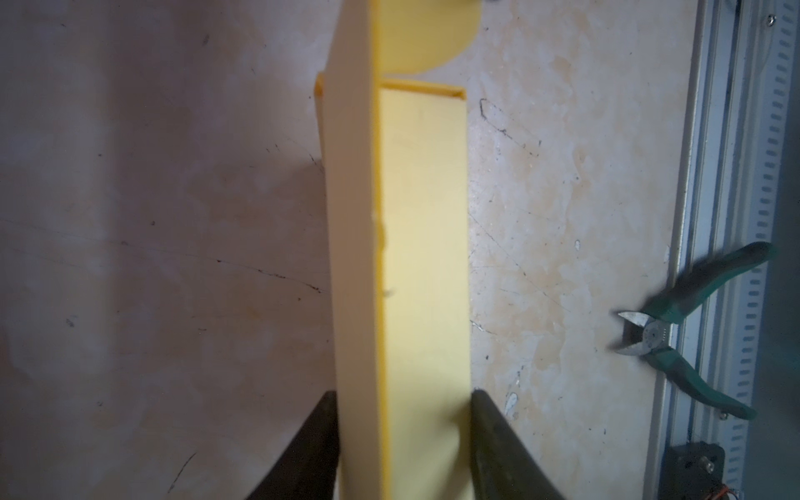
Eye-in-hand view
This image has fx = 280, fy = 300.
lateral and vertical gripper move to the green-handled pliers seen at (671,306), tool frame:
0.223 meters right / 0.059 meters down
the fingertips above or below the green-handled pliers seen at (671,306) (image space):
below
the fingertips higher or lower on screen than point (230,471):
higher
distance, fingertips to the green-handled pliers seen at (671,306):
0.263 meters
